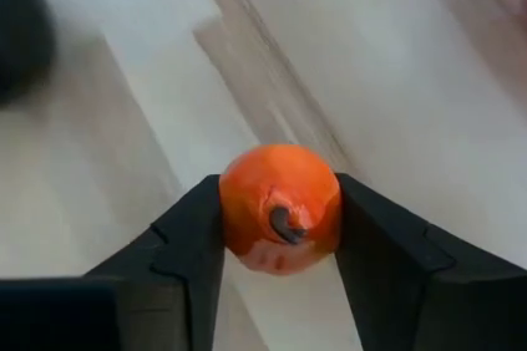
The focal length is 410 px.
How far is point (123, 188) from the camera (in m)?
0.15
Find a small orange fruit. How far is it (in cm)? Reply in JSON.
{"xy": [278, 183], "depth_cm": 8.8}
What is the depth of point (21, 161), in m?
0.16
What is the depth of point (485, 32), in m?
0.14
